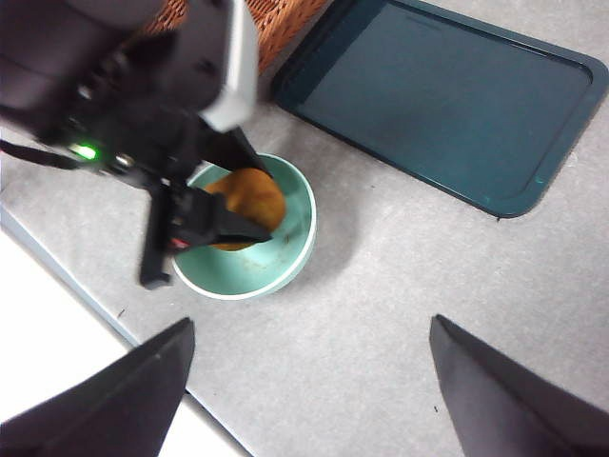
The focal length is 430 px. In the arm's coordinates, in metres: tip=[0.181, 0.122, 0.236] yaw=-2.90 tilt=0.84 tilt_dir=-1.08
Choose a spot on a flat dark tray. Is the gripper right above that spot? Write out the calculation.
Flat dark tray: at (447, 94)
Spot straight below the gripper: (388, 390)
Error right in the image ≈ 0.070 m
Error up in the image ≈ 0.246 m
Image right, in the arm's axes = (cos(yaw), sin(yaw)) = (cos(-2.90), sin(-2.90)) = (-0.971, -0.239)
Image up, in the arm's axes = (-sin(yaw), cos(yaw)) = (0.239, -0.971)
Move = error right × image right + error up × image up = 0.070 × (-0.971, -0.239) + 0.246 × (0.239, -0.971) = (-0.009, -0.256) m
New position = tip + move = (0.181, 0.122) + (-0.009, -0.256) = (0.172, -0.134) m
Length of the move = √((-0.009)² + (-0.256)²) = 0.256 m
Lined up (within 0.02 m)? 0.256 ≥ 0.02, so no
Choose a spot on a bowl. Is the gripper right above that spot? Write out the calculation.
Bowl: at (296, 238)
Spot straight below the gripper: (388, 390)
Error right in the image ≈ -0.067 m
Error up in the image ≈ 0.117 m
Image right, in the arm's axes = (cos(yaw), sin(yaw)) = (cos(-2.90), sin(-2.90)) = (-0.971, -0.239)
Image up, in the arm's axes = (-sin(yaw), cos(yaw)) = (0.239, -0.971)
Move = error right × image right + error up × image up = -0.067 × (-0.971, -0.239) + 0.117 × (0.239, -0.971) = (0.093, -0.098) m
New position = tip + move = (0.181, 0.122) + (0.093, -0.098) = (0.274, 0.024) m
Length of the move = √(0.093² + (-0.098)²) = 0.135 m
Lined up (within 0.02 m)? 0.135 ≥ 0.02, so no
